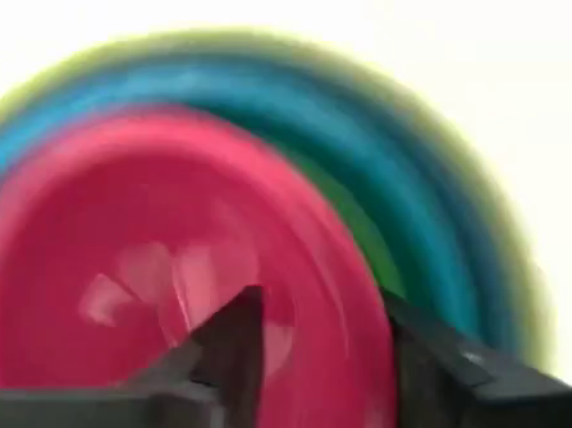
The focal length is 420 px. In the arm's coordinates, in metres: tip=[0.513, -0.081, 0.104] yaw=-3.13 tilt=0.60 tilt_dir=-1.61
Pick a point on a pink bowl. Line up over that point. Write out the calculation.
Pink bowl: pixel (132, 243)
Where the gripper would land: (313, 305)
Error right in the picture ~ -0.050 m
Error up in the picture ~ 0.018 m
Picture right, in the arm's axes = (cos(yaw), sin(yaw)) = (cos(-3.13), sin(-3.13)) = (-1.000, -0.012)
Picture up, in the arm's axes = (-sin(yaw), cos(yaw)) = (0.012, -1.000)
Move = error right * picture right + error up * picture up = -0.050 * (-1.000, -0.012) + 0.018 * (0.012, -1.000) = (0.050, -0.017) m
New position = tip + move = (0.513, -0.081) + (0.050, -0.017) = (0.563, -0.098) m
Length of the move = sqrt(0.050**2 + (-0.017)**2) = 0.053 m
Lined up already (within 0.02 m)? 0.053 >= 0.02, so no
